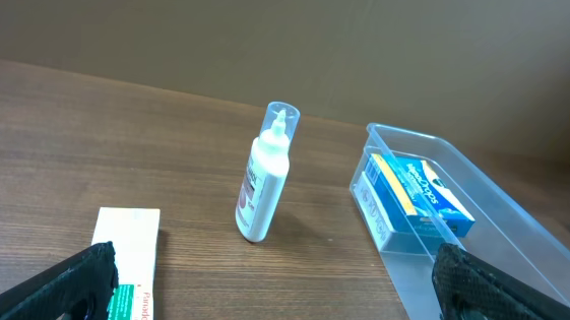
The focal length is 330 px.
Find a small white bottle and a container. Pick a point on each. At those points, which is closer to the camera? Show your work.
Small white bottle: pixel (268, 166), depth ≈ 28.8 cm
Container: pixel (507, 239), depth ≈ 34.8 cm
Comparison: 28.8 < 34.8
Answer: small white bottle
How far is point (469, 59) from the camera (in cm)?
63.3
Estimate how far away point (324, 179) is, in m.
0.47
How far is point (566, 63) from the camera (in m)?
0.67
